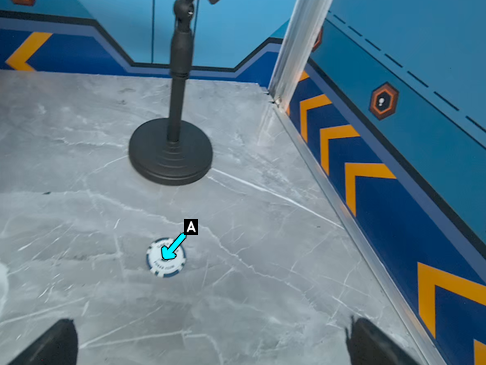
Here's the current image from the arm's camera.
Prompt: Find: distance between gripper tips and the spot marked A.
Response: 19.5 centimeters

